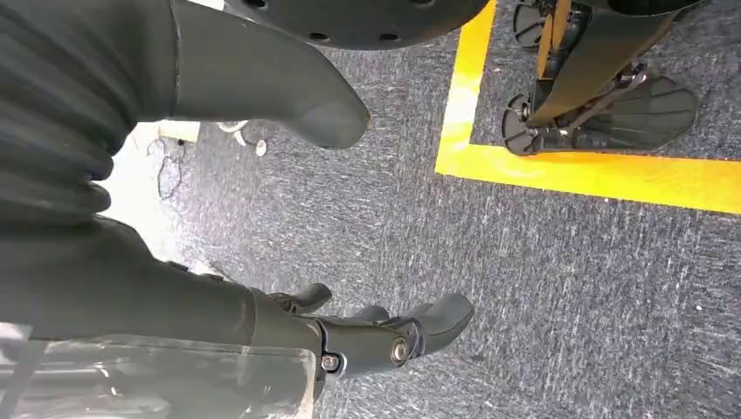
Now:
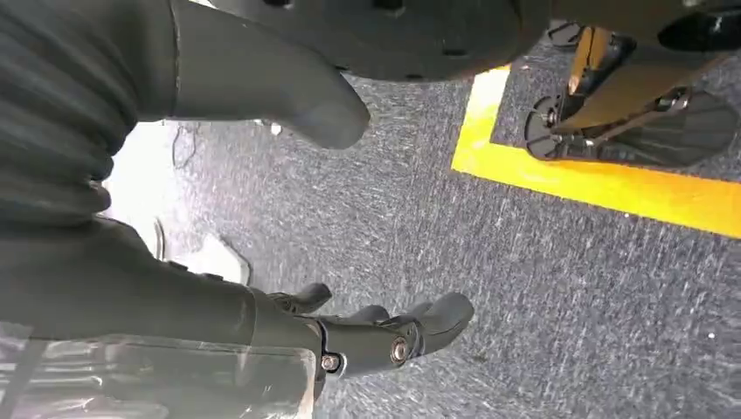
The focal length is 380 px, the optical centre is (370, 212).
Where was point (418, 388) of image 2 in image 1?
[419, 396]
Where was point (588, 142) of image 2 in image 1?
[562, 132]
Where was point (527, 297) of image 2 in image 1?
[519, 290]
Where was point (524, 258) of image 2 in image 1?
[513, 252]
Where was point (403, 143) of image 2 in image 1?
[386, 153]
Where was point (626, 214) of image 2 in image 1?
[606, 199]
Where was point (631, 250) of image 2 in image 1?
[614, 233]
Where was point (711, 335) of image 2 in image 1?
[699, 307]
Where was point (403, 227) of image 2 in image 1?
[392, 234]
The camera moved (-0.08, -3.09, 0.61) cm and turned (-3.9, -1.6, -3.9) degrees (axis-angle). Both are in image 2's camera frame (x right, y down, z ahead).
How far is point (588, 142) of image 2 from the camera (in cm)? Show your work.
In image 1: (562, 132)
Lens distortion: small
Without the rotation = (562, 132) rotated by (3.9, 1.6, 3.9) degrees = (585, 117)
Parallax in y = 117 - 142 = -25 px
Pixels from centre = 117 - 212 = -95 px
Depth = (focal length × move down - pixels from centre × move ahead) / parallax = (380 × (-3.09) - (-95) × 0.61) / (-25) = (-1174.2 - (-57.95)) / (-25) = -1116.25 / (-25) = 44.6 cm
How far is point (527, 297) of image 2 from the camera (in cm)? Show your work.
In image 1: (519, 290)
Lens distortion: small
Without the rotation = (519, 290) rotated by (3.9, 1.6, 3.9) degrees = (525, 274)
Parallax in y = 274 - 297 = -23 px
Pixels from centre = 274 - 212 = 62 px
Depth = (focal length × move down - pixels from centre × move ahead) / parallax = (380 × (-3.09) - 62 × 0.61) / (-23) = (-1174.2 - 37.82) / (-23) = -1212.02 / (-23) = 52.7 cm
